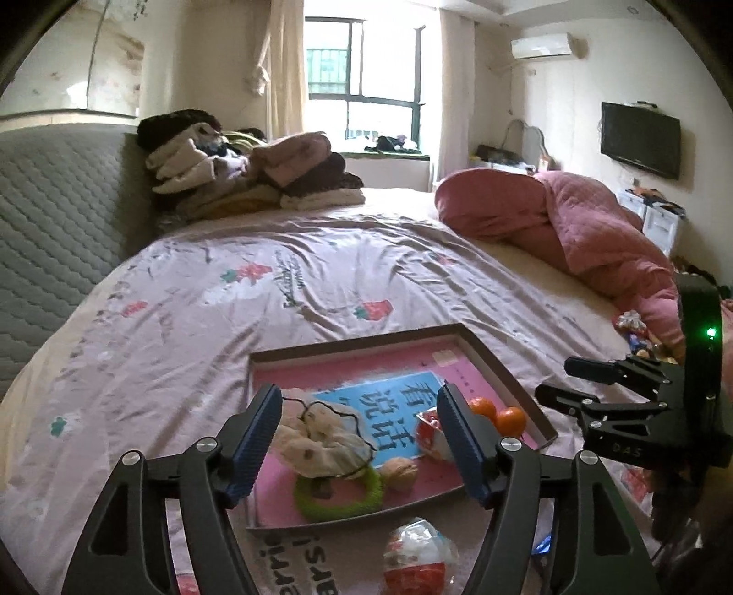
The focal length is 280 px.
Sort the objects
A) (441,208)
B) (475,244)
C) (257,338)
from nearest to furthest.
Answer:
(257,338) → (475,244) → (441,208)

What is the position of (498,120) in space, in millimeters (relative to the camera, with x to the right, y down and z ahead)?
(1583, -2249, 2431)

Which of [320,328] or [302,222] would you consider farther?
[302,222]

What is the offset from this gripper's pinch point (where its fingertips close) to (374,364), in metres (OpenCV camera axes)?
(0.017, 0.031, 0.234)

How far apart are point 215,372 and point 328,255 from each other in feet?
1.318

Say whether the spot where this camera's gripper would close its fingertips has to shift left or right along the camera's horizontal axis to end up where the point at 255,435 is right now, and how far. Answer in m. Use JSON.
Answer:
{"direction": "left", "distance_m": 0.037}

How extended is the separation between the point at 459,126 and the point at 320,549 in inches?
129.54

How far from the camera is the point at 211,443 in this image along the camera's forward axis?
0.238 ft

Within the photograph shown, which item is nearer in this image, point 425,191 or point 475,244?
point 475,244

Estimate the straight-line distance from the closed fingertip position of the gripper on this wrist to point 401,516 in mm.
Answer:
147

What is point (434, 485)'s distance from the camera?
0.717 ft

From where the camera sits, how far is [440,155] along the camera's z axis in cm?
253.6

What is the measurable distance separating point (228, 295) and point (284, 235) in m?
0.314

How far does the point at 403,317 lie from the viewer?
463 millimetres

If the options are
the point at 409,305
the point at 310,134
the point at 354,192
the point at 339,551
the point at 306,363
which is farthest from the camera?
the point at 354,192

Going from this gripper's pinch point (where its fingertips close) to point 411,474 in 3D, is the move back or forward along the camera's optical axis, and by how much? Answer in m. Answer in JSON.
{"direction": "forward", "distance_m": 0.075}

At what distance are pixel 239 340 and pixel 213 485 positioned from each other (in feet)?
1.181

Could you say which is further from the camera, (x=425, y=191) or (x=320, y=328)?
(x=425, y=191)

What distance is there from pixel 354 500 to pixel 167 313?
1.501ft

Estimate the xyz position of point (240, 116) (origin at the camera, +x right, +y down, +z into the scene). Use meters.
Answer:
(-1.111, -1.812, 1.948)

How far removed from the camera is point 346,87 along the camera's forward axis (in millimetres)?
2573

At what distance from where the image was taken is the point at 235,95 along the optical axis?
5.942ft

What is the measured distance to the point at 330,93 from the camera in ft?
8.465

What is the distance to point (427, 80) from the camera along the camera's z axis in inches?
97.53

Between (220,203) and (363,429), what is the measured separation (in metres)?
1.175

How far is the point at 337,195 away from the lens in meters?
1.156

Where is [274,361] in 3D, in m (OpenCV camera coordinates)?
(-0.113, 0.061, 0.350)
